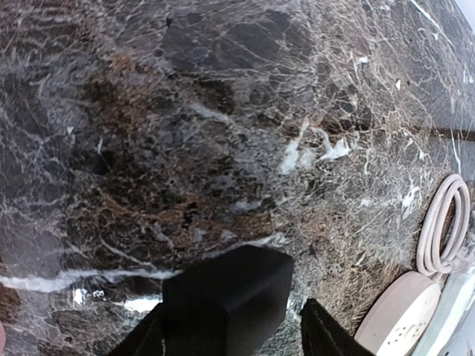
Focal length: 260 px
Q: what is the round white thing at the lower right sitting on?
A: the dark marbled surface
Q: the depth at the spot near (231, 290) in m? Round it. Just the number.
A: 0.07
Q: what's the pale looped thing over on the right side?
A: it looks like a coiled up cable or cord.
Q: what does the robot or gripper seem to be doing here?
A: gripping a black object
